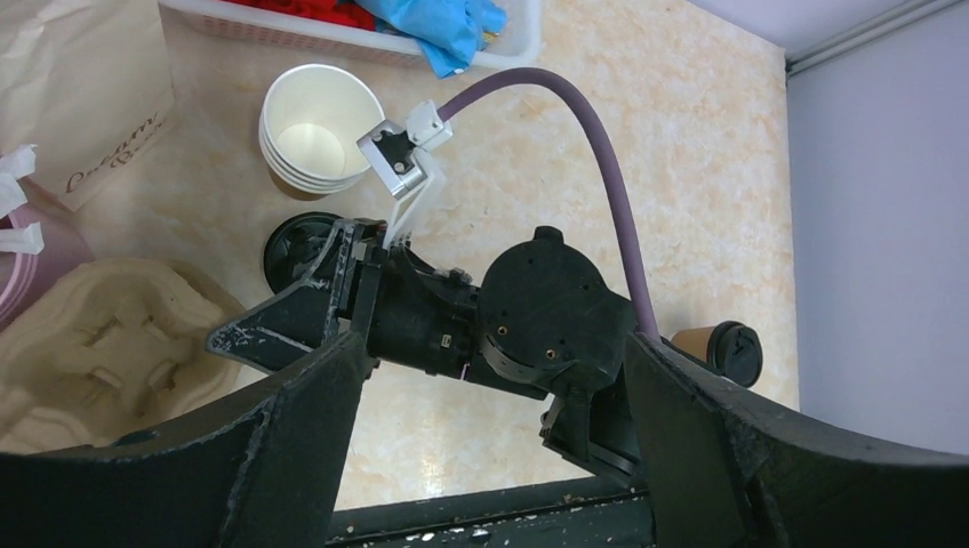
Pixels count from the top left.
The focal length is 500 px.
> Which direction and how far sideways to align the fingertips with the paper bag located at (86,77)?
From here, 22.2cm to the left.
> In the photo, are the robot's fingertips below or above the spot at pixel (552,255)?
In the photo, the robot's fingertips are below the spot at pixel (552,255).
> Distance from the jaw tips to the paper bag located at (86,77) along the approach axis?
Looks like 17.2cm.
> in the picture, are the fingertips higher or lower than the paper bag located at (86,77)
The fingertips are lower in the picture.
